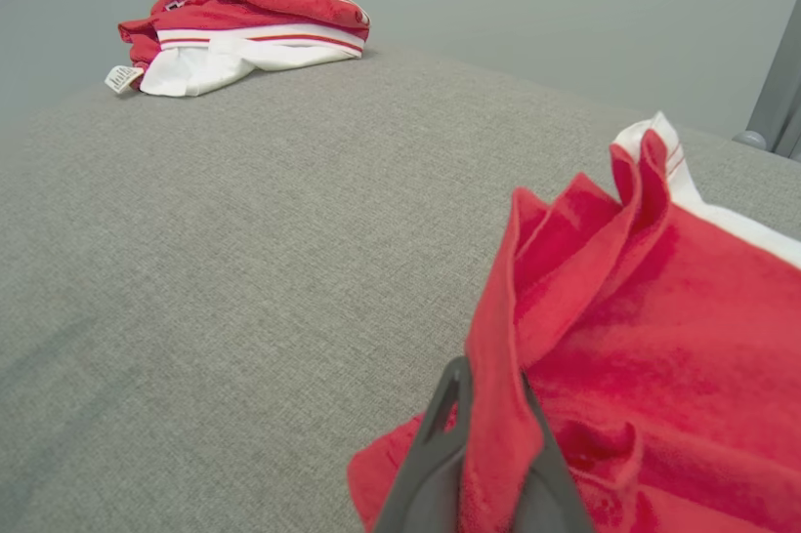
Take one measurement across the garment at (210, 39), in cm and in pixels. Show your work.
Real size ≈ 20.3 cm
Edge pixels: (123, 39), (365, 39)
Size in the image = 365 − 123 = 242 px
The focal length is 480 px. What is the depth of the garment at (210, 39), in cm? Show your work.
Depth = focal length × real size ÷ size in the image = 480 × 20.3 ÷ 242 = 40.3 cm
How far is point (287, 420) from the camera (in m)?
0.186
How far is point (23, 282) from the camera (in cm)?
25.0
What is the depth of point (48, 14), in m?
0.751
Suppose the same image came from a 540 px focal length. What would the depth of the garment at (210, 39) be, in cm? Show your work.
Depth = focal length × real size ÷ size in the image = 540 × 20.3 ÷ 242 = 45.3 cm
